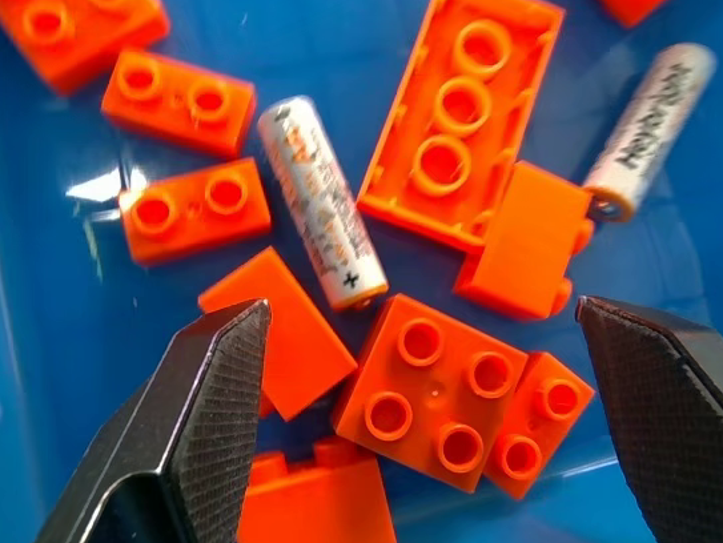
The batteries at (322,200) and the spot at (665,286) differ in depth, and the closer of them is the batteries at (322,200).
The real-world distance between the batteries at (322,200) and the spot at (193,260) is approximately 3 cm.
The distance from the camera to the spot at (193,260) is 13 cm.
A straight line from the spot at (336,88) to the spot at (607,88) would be 8 cm long.
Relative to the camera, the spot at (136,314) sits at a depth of 12 cm.
